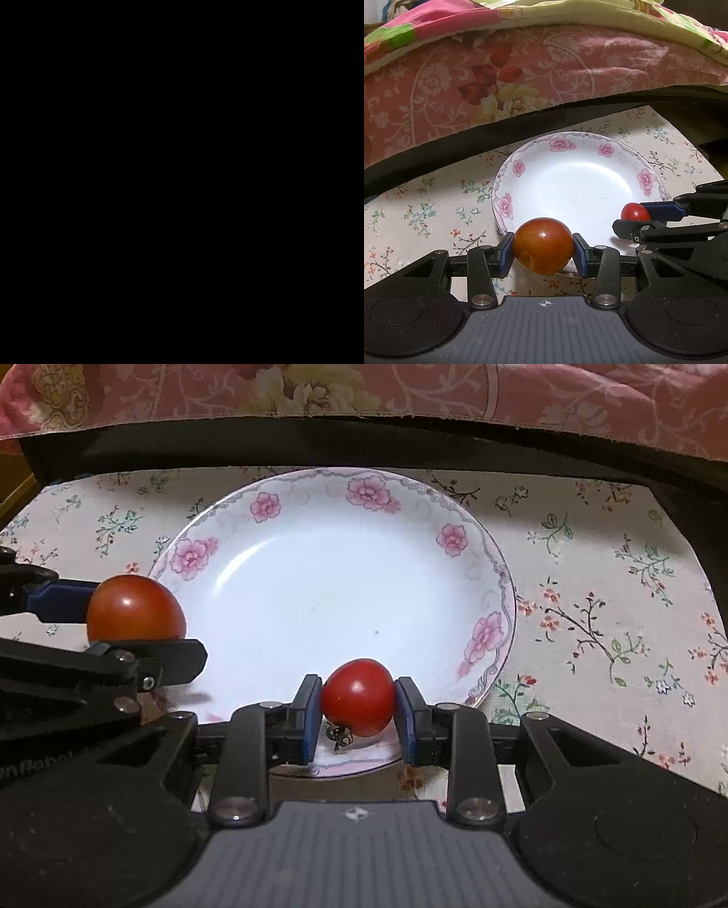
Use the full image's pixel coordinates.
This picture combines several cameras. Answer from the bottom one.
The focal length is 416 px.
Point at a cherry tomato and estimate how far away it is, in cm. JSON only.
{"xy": [358, 696], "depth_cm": 13.1}
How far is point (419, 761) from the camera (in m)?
0.099
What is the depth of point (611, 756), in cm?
6.7
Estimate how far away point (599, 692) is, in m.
0.178
